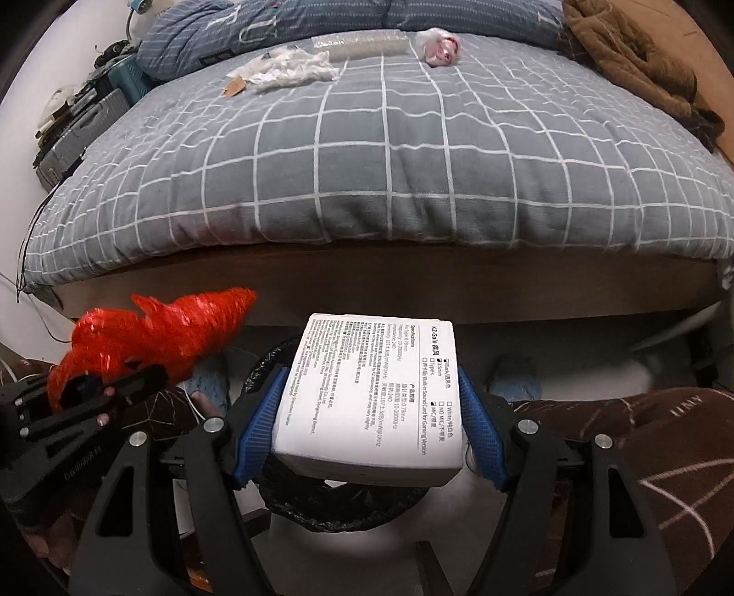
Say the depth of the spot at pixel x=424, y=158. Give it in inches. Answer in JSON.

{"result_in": 6.9}

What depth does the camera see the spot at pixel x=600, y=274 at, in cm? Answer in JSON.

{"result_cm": 26.5}

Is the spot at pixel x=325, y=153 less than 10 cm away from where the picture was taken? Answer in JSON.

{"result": false}

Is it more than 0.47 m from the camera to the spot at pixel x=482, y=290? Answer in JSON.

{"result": false}

